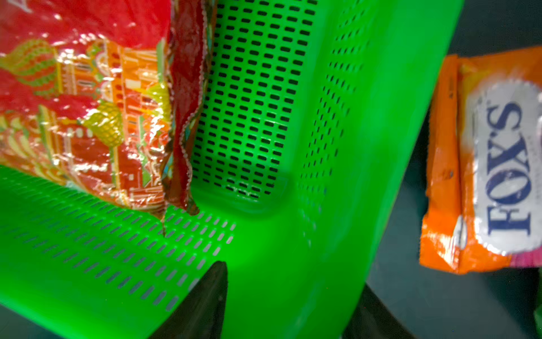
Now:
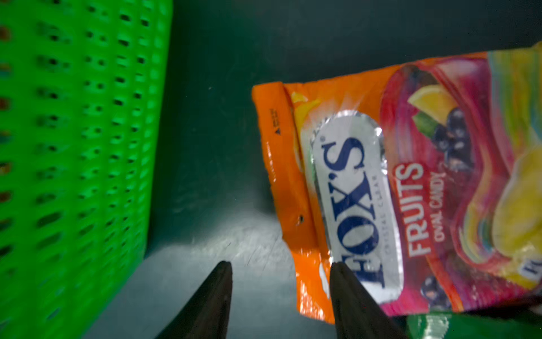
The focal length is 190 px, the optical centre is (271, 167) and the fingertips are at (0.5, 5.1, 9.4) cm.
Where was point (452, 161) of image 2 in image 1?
out of view
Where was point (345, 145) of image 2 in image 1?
[505, 108]
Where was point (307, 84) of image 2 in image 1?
[473, 58]
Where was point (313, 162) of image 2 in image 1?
[476, 123]
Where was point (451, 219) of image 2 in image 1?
out of view
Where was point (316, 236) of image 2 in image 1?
[461, 190]
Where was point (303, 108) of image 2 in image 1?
[473, 77]
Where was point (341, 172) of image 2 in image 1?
[501, 131]
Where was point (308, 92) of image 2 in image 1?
[476, 65]
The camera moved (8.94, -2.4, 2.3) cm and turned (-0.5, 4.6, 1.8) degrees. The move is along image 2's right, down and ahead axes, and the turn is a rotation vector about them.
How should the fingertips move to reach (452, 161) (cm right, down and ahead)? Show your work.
Match in image 1: out of view, so can't triangulate
Depth ~ 8.3 cm
Right of the camera = (x - centre x) * depth / focal length = (452 - 271) * 8.3 / 190 = 7.9 cm
Down from the camera = (y - centre y) * depth / focal length = (161 - 167) * 8.3 / 190 = -0.3 cm
From the fingertips = (right, down, depth) - fingertips = (7.9, -0.3, 8.3) - (0.5, 5.1, 9.4) = (7.4, -5.4, -1.1) cm
Would closing now pinch that exact spot? no
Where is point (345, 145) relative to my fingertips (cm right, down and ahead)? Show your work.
Match in image 1: (505, 108)
Lens distortion: small
Corrected for the turn = (505, 108) rotated by (0.5, -4.6, -1.8) degrees = (469, 105)
Shift in x = 469 - 345 = 124 px
Pixels from centre = 469 - 271 = 198 px
Depth = (focal length * move right - pixels from centre * move ahead) / shift = (190 * 8.94 - 198 * 2.3) / 124 = (1698.6 - 455.4) / 124 = 1243.2 / 124 = 10.0 cm
Right of the camera = (x - centre x) * depth / focal length = (345 - 271) * 10.0 / 190 = 3.9 cm
Down from the camera = (y - centre y) * depth / focal length = (145 - 167) * 10.0 / 190 = -1.2 cm
From the fingertips = (right, down, depth) - fingertips = (3.9, -1.2, 10.0) - (0.5, 5.1, 9.4) = (3.4, -6.3, 0.6) cm
Would closing now pinch that exact spot? no
